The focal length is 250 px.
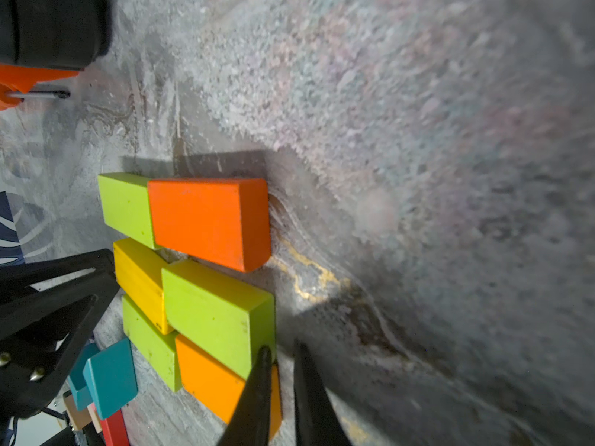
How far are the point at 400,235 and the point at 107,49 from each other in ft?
0.562

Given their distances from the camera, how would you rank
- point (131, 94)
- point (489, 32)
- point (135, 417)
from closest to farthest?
point (489, 32) < point (131, 94) < point (135, 417)

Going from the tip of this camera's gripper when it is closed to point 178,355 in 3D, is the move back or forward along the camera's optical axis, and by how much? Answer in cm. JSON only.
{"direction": "forward", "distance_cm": 2.7}

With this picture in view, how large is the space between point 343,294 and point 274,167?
0.150 ft

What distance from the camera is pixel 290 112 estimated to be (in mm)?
78

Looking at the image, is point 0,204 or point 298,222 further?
point 0,204

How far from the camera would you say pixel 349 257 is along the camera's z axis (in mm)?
78

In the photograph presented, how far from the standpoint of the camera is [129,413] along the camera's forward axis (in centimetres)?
23.8

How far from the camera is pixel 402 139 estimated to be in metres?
0.063

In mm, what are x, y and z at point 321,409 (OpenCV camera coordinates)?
(6, 44, 65)

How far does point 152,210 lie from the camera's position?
4.13 inches

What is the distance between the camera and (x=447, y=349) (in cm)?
6.8

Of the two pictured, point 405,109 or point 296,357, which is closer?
point 405,109

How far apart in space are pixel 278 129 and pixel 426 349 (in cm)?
7.5

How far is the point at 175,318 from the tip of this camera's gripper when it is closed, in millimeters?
56

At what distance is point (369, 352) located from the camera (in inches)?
3.17

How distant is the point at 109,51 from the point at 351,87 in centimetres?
14.1

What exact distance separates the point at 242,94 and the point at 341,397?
0.105 meters

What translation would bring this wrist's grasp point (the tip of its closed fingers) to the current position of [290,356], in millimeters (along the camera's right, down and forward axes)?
(1, 0, 3)

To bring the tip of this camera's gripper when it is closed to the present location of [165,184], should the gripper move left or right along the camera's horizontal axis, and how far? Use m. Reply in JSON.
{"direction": "left", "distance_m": 0.048}

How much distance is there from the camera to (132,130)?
13.0 cm

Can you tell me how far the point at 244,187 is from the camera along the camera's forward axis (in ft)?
0.257

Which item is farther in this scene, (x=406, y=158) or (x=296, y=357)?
(x=296, y=357)

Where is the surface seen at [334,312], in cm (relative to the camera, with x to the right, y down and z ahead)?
(1.2, 2.8, 8.4)

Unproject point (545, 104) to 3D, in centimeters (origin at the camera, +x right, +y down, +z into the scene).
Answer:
(4.7, -2.1, 4.9)

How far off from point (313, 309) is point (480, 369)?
0.155ft

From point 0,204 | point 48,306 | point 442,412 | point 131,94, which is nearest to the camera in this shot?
point 442,412
